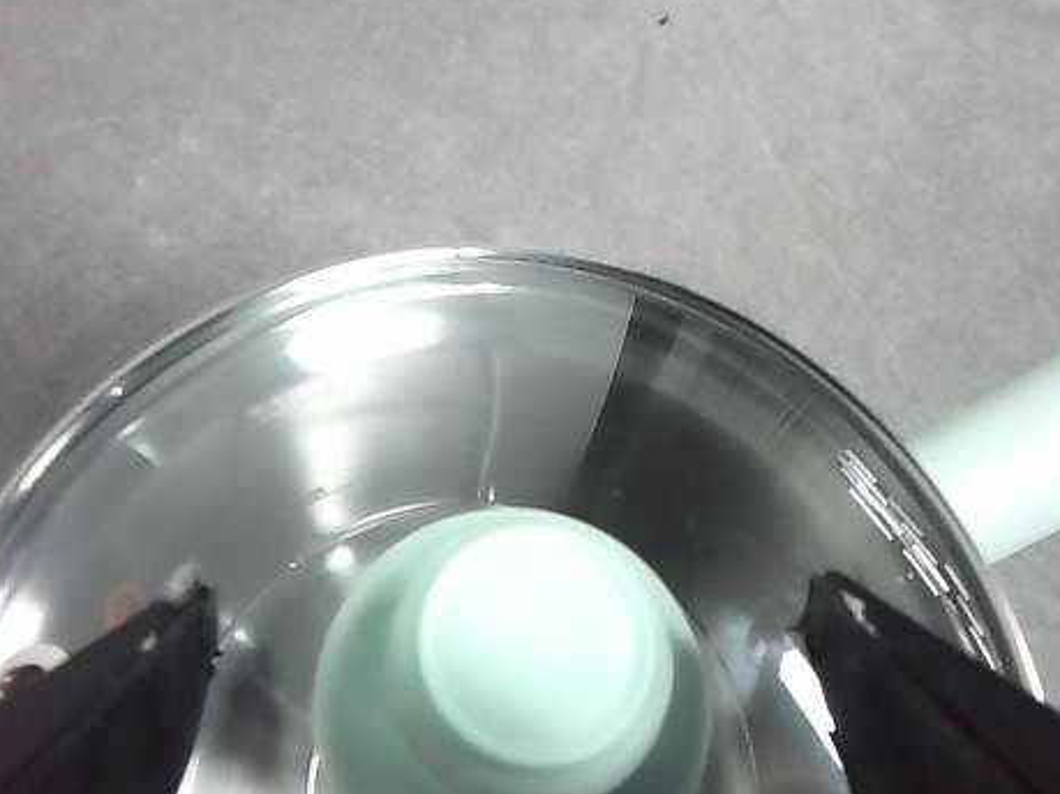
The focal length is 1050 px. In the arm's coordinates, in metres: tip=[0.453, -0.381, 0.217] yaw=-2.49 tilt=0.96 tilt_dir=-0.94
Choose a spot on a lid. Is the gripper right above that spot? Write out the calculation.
Lid: at (375, 398)
Going straight down, the gripper lands at: (522, 610)
Gap right in the image ≈ -0.024 m
Gap up in the image ≈ 0.054 m
Image right, in the arm's axes = (cos(yaw), sin(yaw)) = (cos(-2.49), sin(-2.49)) = (-0.795, -0.606)
Image up, in the arm's axes = (-sin(yaw), cos(yaw)) = (0.606, -0.795)
Move = gap right × image right + gap up × image up = -0.024 × (-0.795, -0.606) + 0.054 × (0.606, -0.795) = (0.052, -0.028) m
Target = tip + move = (0.453, -0.381) + (0.052, -0.028) = (0.505, -0.409) m
Distance to move = √(0.052² + (-0.028)²) = 0.059 m
Lined up (within 0.02 m)? 0.059 ≥ 0.02, so no
